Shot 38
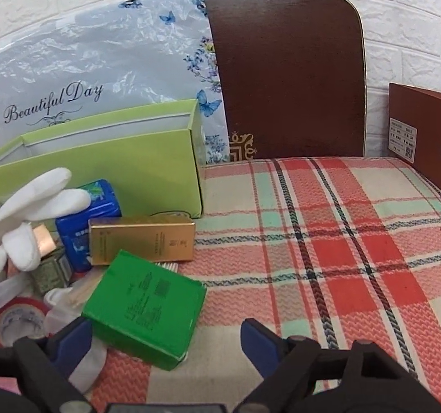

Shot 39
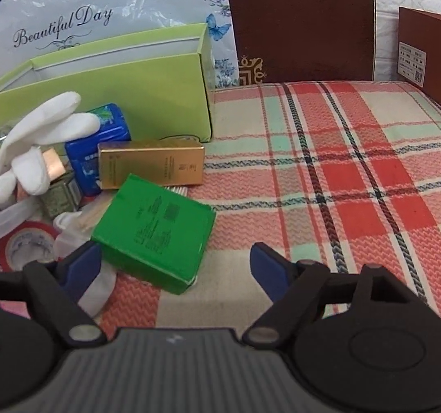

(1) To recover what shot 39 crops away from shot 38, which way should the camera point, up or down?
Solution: up
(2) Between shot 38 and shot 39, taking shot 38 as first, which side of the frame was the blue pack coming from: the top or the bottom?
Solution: the bottom
